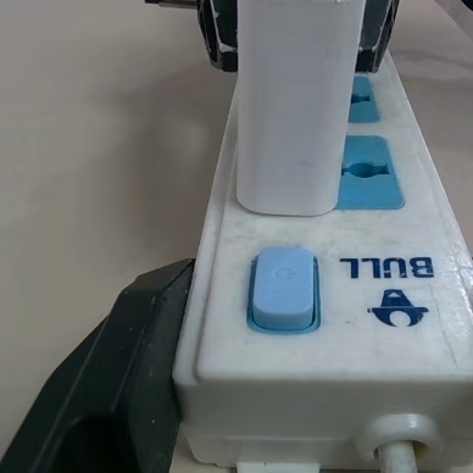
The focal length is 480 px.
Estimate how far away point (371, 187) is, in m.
0.114
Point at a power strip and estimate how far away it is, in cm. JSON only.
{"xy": [401, 360], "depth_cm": 7.9}
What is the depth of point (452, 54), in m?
0.274
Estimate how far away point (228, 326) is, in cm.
8.3
